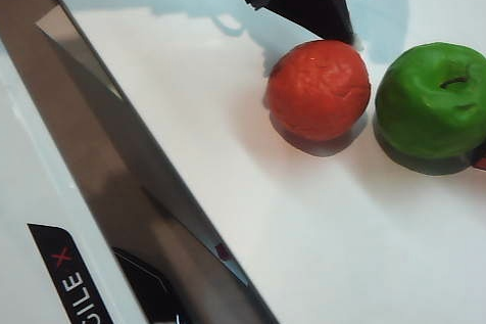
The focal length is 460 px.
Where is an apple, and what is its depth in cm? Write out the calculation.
Location: (440, 92)
Edge pixels: (429, 158), (448, 43)
Apparent span = sqrt((448 - 429)^2 + (158 - 43)^2) = 117 px
Real span: about 7.9 cm
Depth = focal length * real span / apparent span = 460 * 7.9 / 117 = 31.1 cm
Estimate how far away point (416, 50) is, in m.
0.324
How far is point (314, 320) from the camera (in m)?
0.320
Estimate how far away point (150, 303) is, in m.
1.010
